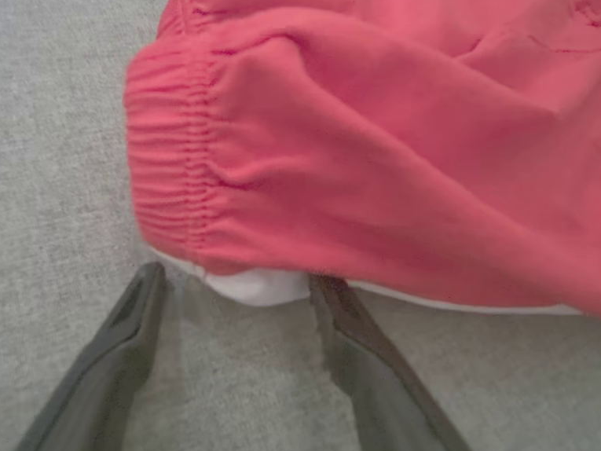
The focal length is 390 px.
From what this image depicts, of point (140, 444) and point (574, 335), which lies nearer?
point (140, 444)

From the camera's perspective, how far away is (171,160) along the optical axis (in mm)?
78

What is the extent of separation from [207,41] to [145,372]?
0.237 feet

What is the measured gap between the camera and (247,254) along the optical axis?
0.08 meters

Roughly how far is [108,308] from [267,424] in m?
0.05

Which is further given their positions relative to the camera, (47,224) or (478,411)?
(478,411)

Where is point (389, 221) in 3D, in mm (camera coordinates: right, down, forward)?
(19, -1, 88)

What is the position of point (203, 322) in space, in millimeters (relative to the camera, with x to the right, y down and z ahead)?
(-25, 25, 96)

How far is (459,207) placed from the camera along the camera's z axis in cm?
8.8

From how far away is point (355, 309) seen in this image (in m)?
0.09

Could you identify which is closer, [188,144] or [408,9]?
[188,144]

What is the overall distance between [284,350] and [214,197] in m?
0.05

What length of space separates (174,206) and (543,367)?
0.416ft

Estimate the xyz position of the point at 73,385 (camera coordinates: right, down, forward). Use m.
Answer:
(-0.040, 0.029, 0.061)

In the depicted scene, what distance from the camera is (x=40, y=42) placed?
12.8 cm

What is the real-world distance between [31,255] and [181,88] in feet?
0.19

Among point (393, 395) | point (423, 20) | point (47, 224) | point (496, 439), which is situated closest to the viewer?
point (393, 395)

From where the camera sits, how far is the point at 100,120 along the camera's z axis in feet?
0.38

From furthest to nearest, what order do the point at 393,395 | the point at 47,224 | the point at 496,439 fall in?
the point at 496,439, the point at 47,224, the point at 393,395

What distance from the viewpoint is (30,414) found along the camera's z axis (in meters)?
0.07

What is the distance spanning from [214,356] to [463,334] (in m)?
0.08

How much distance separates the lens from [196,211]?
0.08m

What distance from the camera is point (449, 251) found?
0.09 meters
